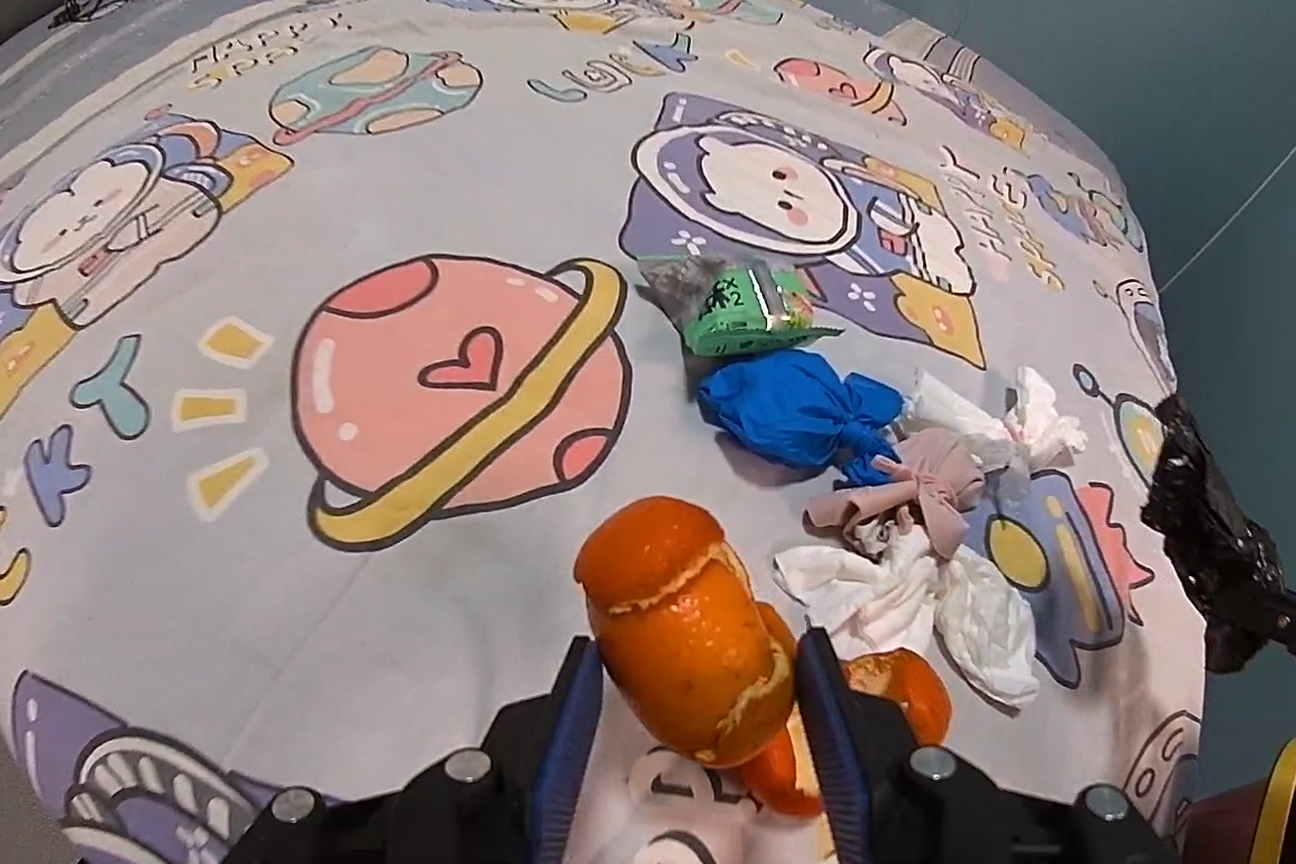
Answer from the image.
[request] How wide is the orange peel where the fingers would close on it?
[reply] around 32 millimeters
[request] The orange peel — real length?
[reply] around 55 millimeters
